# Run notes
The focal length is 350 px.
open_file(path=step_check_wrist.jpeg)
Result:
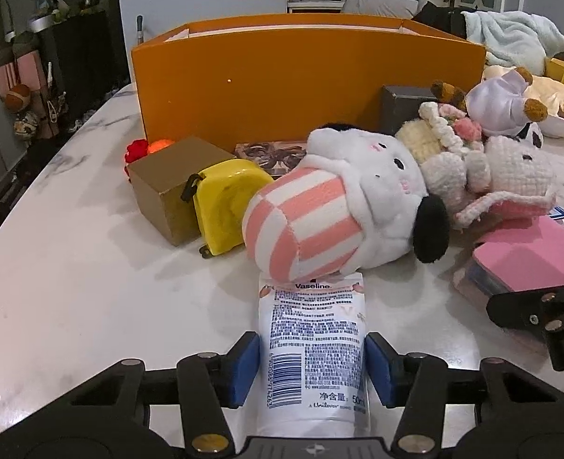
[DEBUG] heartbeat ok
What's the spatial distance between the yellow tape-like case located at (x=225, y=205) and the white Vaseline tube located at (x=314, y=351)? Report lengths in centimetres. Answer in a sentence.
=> The real-world distance between the yellow tape-like case located at (x=225, y=205) and the white Vaseline tube located at (x=314, y=351) is approximately 9.7 cm.
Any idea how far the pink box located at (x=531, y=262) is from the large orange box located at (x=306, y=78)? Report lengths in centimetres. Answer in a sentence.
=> Measured in 3D, the distance from the pink box located at (x=531, y=262) to the large orange box located at (x=306, y=78) is 19.7 cm.
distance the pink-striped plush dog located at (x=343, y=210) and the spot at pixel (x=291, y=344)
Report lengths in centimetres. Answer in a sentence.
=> distance from the pink-striped plush dog located at (x=343, y=210) to the spot at pixel (x=291, y=344) is roughly 5.8 cm
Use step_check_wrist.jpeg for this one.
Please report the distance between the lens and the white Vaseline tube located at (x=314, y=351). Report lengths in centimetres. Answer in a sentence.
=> From the lens, the white Vaseline tube located at (x=314, y=351) is about 12.2 cm away.
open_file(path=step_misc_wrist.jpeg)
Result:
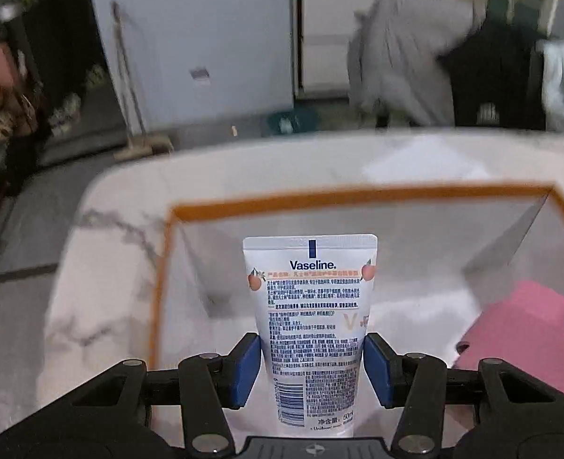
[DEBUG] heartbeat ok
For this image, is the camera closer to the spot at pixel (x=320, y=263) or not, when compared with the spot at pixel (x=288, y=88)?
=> Yes.
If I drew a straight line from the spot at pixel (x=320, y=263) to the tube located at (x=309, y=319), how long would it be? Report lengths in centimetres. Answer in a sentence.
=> The distance separating the spot at pixel (x=320, y=263) and the tube located at (x=309, y=319) is roughly 2.0 cm.
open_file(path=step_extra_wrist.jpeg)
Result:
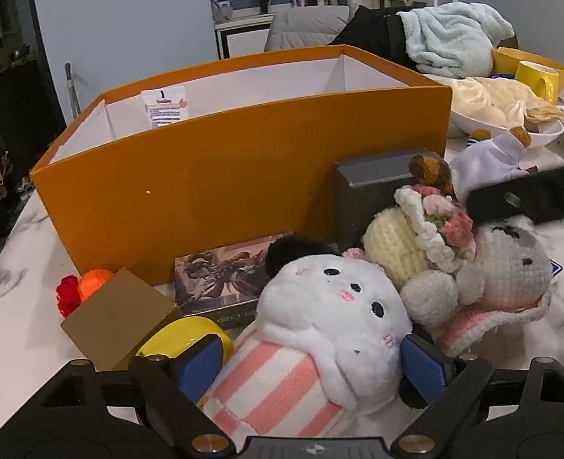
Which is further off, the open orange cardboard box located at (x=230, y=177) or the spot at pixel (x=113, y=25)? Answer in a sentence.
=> Between the open orange cardboard box located at (x=230, y=177) and the spot at pixel (x=113, y=25), the one lying at greater depth is the spot at pixel (x=113, y=25).
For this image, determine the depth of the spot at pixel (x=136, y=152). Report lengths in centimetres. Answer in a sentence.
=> The z-distance from the camera to the spot at pixel (x=136, y=152) is 18.2 cm.
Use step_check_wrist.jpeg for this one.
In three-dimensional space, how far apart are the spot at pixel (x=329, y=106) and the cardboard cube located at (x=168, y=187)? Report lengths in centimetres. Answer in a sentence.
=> As the crow flies, the spot at pixel (x=329, y=106) to the cardboard cube located at (x=168, y=187) is 14.1 cm.
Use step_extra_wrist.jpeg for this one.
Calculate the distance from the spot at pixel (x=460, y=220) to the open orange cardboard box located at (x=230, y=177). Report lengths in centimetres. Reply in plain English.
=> Straight-line distance, the spot at pixel (x=460, y=220) to the open orange cardboard box located at (x=230, y=177): 12.8 cm.
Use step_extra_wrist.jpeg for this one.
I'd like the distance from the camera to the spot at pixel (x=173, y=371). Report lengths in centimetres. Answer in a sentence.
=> Measured from the camera, the spot at pixel (x=173, y=371) is 9.8 cm away.
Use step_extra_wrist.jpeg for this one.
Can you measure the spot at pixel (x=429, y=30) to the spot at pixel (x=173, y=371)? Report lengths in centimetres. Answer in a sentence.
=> The 3D distance between the spot at pixel (x=429, y=30) and the spot at pixel (x=173, y=371) comes to 81.6 cm.
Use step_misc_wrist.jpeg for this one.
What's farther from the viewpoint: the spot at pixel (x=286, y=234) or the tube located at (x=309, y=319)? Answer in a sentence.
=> Ranking the spot at pixel (x=286, y=234) and the tube located at (x=309, y=319) by depth, the farther comes out as the spot at pixel (x=286, y=234).
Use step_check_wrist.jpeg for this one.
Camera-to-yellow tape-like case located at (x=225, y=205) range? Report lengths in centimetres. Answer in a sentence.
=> The distance from the camera to the yellow tape-like case located at (x=225, y=205) is 18.8 cm.
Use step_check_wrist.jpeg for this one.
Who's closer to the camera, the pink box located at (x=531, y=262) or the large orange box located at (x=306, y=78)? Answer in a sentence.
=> Depth-wise, of the pink box located at (x=531, y=262) and the large orange box located at (x=306, y=78), the nearer is the pink box.
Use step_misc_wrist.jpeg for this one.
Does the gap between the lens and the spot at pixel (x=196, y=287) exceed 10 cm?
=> Yes.
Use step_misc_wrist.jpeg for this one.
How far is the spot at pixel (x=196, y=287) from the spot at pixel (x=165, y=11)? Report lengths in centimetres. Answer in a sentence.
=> The distance of the spot at pixel (x=196, y=287) from the spot at pixel (x=165, y=11) is about 144.4 cm.
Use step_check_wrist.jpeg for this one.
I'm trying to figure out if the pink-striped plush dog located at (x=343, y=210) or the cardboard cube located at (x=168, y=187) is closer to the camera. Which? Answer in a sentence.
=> The pink-striped plush dog located at (x=343, y=210) and the cardboard cube located at (x=168, y=187) differ in depth, and the closer of them is the pink-striped plush dog.
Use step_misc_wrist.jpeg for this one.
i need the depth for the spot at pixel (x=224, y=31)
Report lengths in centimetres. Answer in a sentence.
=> Relative to the camera, the spot at pixel (x=224, y=31) sits at a depth of 133.0 cm.
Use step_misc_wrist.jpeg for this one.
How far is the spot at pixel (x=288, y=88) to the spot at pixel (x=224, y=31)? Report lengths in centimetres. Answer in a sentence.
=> distance from the spot at pixel (x=288, y=88) to the spot at pixel (x=224, y=31) is roughly 41.9 cm
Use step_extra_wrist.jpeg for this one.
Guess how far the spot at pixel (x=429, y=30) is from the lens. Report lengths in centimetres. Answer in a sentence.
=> The camera depth at the spot at pixel (x=429, y=30) is 64.5 cm.
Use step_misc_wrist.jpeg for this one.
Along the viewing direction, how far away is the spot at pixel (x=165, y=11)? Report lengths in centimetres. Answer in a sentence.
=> As far as I can tell, the spot at pixel (x=165, y=11) is 121.4 cm from the camera.
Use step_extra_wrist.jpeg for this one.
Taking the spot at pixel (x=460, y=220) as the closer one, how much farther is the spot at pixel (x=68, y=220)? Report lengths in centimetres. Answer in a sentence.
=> Relative to the camera, the spot at pixel (x=68, y=220) is deeper than the spot at pixel (x=460, y=220) by 4.2 cm.
